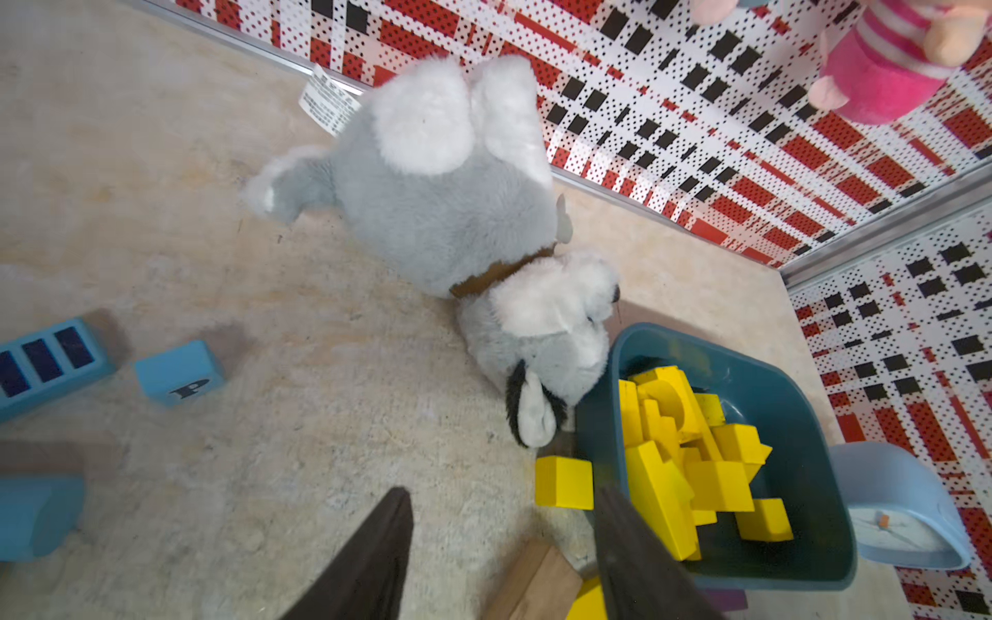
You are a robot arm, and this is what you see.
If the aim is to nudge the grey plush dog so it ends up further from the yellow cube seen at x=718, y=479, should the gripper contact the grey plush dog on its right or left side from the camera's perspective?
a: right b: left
a
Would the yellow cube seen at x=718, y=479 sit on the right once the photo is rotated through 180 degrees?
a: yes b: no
b
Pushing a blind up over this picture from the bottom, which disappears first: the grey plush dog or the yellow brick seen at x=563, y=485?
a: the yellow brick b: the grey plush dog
a
